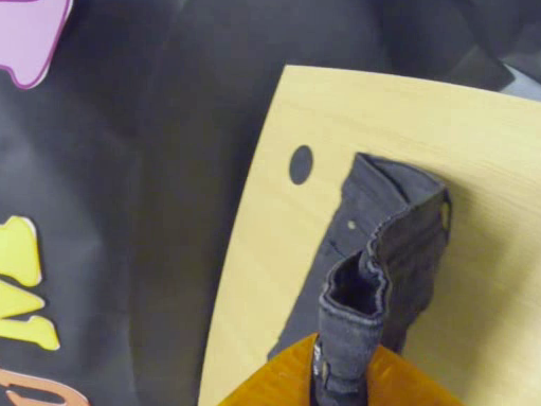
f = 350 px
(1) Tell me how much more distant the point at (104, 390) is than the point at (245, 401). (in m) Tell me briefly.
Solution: Approximately 0.530 m.
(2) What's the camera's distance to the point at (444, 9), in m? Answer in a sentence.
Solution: The point at (444, 9) sits about 0.580 m away.
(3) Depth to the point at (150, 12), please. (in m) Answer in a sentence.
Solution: The camera is 0.424 m from the point at (150, 12).
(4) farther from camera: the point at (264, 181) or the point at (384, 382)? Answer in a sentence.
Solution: The point at (264, 181) sits farther back.
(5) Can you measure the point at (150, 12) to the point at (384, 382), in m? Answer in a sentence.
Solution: I'd say 0.564 m.
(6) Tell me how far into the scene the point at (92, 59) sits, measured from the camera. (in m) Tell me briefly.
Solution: Close to 0.409 m.
